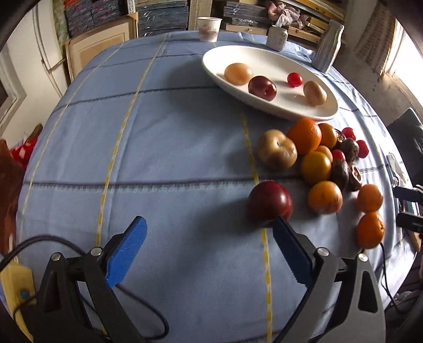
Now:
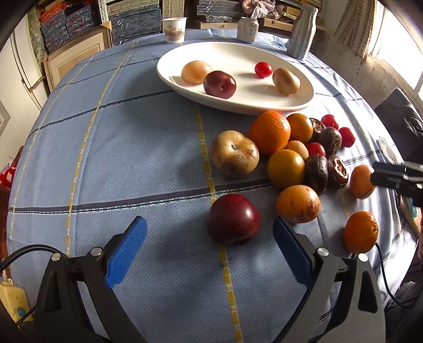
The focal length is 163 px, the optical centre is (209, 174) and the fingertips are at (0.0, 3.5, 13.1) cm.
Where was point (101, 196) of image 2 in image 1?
[144, 176]
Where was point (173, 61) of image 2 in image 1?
[216, 59]
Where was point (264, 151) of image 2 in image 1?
[299, 151]
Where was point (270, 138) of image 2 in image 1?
[306, 141]
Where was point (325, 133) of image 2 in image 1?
[346, 143]
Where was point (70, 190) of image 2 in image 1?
[108, 167]
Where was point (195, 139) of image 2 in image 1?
[240, 133]
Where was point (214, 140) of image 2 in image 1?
[262, 136]
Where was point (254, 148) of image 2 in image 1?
[294, 147]
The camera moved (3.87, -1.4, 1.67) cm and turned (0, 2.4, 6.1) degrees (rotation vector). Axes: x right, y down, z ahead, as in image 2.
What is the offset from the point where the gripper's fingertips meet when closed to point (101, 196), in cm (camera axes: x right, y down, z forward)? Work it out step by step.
Match in image 1: (144, 176)
Lens distortion: too large to triangulate
Depth by eye: about 13.8 cm
Right of the camera: about -11.0 cm
Down from the camera: about 2.3 cm
From the fingertips = (right, down, depth) - fingertips = (-11.0, 2.3, 13.8) - (0.0, 3.5, 13.1) = (-11.0, -1.2, 0.7) cm
Would the fingertips close on that exact spot? no
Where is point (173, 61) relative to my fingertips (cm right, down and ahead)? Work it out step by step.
Match in image 1: (216, 59)
Lens distortion: too large to triangulate
Depth by eye: about 22.8 cm
Right of the camera: about -6.2 cm
Down from the camera: about -19.7 cm
From the fingertips = (right, down, depth) - fingertips = (-6.2, -19.7, 22.8) - (0.0, 3.5, 13.1) = (-6.2, -23.2, 9.7) cm
Would the fingertips close on that exact spot? no
